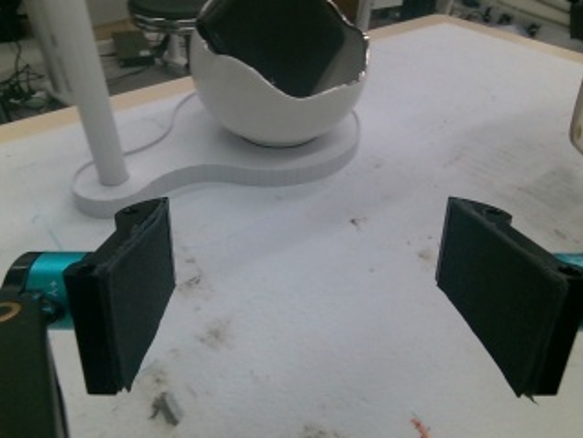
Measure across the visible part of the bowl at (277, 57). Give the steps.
Actual size ~ 12.7 cm
Edges: (192, 73), (365, 73)
Size in pixels = 365 - 192 = 173 px
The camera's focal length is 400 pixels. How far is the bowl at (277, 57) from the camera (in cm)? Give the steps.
Depth = focal length * actual size / size in pixels = 400 * 12.7 / 173 = 29.4 cm
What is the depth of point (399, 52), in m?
0.54
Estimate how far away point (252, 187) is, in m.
0.30
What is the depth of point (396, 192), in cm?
30.6
